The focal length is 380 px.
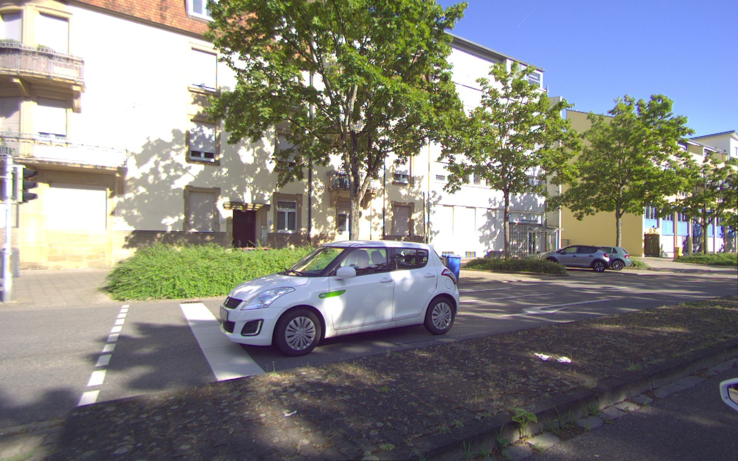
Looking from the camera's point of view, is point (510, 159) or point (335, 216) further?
point (335, 216)

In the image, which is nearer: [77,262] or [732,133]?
[77,262]

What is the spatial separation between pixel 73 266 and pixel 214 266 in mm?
9132

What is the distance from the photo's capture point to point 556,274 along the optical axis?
59.5 feet

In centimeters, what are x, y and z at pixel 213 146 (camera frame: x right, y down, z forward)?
(-807, -422, 1925)

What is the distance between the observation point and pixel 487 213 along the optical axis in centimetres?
2973

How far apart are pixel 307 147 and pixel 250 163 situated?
172 inches

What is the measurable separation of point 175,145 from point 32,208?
607cm

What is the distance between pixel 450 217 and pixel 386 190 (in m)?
5.95

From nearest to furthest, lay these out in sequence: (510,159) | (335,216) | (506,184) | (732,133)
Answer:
1. (510,159)
2. (506,184)
3. (335,216)
4. (732,133)

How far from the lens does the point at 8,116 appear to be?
1584 centimetres

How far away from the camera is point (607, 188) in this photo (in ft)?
92.9

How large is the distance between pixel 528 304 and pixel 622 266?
62.9 ft

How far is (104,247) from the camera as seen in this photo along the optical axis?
1684 cm

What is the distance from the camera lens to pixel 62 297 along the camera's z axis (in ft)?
31.1

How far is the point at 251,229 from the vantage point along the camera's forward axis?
22.0 m

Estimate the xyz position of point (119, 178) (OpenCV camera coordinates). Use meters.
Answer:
(-11.16, -2.32, 16.72)

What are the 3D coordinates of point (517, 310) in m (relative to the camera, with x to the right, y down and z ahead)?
(3.10, 1.59, 8.03)

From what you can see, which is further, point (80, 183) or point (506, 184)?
point (506, 184)

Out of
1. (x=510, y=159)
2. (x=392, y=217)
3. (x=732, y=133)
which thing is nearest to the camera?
(x=510, y=159)

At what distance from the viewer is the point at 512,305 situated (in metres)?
8.75

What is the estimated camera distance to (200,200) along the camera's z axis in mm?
19023

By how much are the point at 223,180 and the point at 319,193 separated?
208 inches
